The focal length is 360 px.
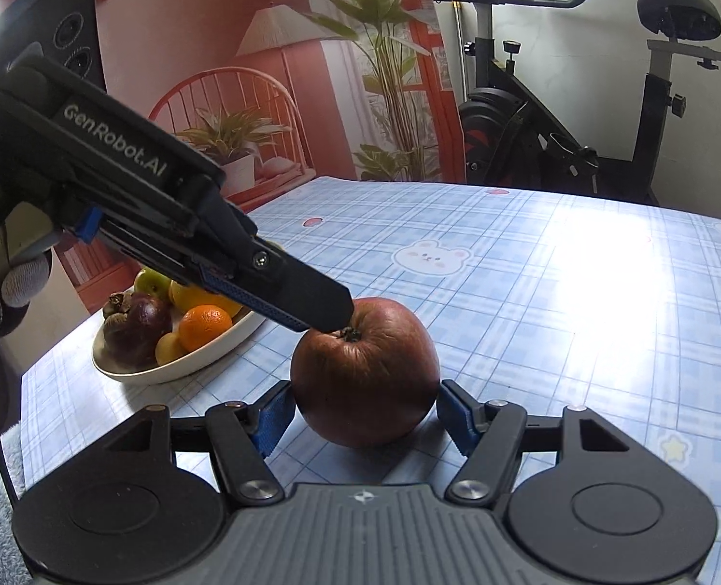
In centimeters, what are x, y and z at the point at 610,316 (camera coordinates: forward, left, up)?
(18.2, -15.2, -1.4)

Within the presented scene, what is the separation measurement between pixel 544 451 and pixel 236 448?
0.080 metres

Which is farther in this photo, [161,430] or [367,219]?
[367,219]

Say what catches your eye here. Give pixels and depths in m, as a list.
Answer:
- wrinkled red apple (364, 370): 0.119 m
- dark purple fruit (135, 324): 0.219 m
- exercise bike (518, 102): 0.895 m
- table (536, 288): 0.224 m
- cream bowl (140, 377): 0.208 m

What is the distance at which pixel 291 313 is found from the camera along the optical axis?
0.114m

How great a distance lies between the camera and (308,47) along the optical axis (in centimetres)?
77.2

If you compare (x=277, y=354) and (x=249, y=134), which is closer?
(x=277, y=354)

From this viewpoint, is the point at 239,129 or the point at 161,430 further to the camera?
the point at 239,129

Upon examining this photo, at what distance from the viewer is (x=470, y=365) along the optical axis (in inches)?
7.29

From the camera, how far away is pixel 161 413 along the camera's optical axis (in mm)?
80

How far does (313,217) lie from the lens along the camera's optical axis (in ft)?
1.465

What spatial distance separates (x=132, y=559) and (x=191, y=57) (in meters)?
0.951

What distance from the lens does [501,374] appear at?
173 millimetres

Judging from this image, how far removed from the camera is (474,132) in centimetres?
108.9

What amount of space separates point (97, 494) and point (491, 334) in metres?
0.199

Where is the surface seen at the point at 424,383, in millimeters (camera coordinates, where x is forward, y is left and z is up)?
(125, -23, -32)

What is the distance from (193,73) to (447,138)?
2.492 ft

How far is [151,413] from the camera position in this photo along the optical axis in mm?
79
